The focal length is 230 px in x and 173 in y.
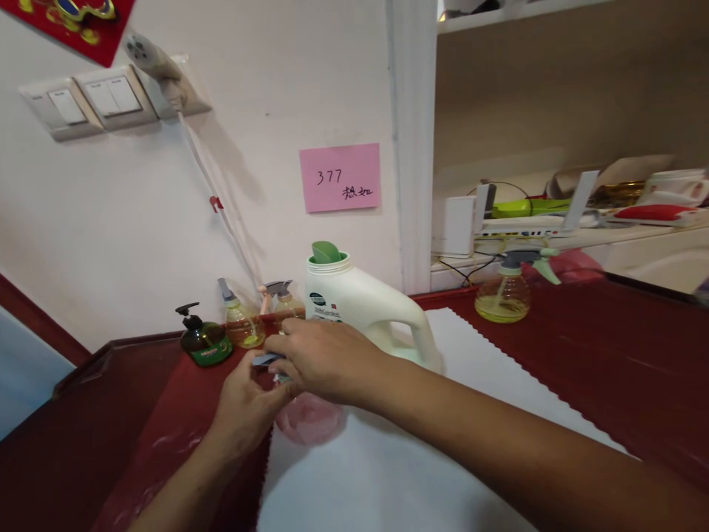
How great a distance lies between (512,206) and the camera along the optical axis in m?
0.865

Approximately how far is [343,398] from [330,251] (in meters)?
0.200

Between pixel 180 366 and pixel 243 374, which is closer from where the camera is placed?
pixel 243 374

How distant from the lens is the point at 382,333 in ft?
1.100

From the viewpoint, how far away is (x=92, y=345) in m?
0.475

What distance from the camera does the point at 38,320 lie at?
0.403 m

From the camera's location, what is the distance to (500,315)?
0.509 m

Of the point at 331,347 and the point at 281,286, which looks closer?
the point at 331,347

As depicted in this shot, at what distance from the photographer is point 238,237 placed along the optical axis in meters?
0.423

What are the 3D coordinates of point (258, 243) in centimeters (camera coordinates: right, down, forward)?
(-19.5, -6.0, 44.1)

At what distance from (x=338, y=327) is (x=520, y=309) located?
1.403 ft

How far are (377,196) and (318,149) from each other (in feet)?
0.486

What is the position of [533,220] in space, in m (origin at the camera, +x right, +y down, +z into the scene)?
(0.445, -0.155, 0.726)

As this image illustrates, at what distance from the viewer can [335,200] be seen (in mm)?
435

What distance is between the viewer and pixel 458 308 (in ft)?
1.805

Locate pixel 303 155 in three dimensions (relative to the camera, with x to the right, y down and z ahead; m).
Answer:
(-0.089, -0.249, 0.385)

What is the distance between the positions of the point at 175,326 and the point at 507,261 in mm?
721

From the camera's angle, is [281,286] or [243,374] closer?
[243,374]

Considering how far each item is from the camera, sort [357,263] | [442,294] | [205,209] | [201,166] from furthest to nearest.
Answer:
[442,294] → [357,263] → [205,209] → [201,166]

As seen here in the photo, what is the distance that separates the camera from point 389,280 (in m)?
0.567

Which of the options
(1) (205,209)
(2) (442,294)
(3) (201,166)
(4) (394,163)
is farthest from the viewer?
(2) (442,294)

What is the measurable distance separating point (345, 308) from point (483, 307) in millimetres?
331

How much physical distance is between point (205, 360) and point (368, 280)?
0.381 metres
